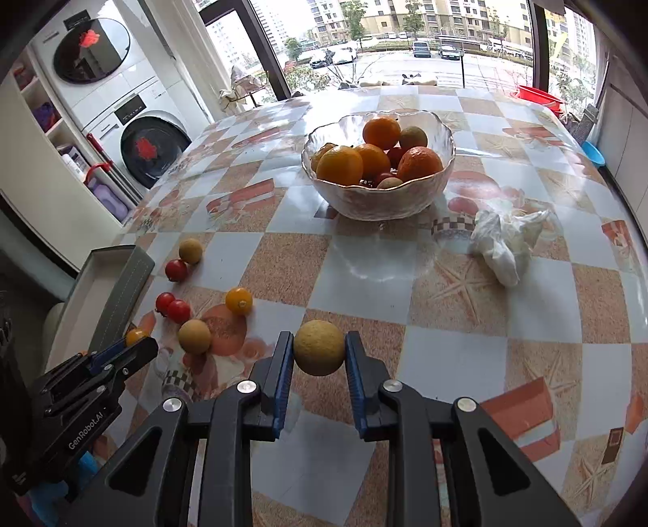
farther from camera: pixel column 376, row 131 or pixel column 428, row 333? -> Pixel column 376, row 131.
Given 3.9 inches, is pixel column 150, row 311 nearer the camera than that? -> No.
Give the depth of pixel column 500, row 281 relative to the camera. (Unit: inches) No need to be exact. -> Around 5 inches.
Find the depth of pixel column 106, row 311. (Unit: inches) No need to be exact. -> Around 8 inches.
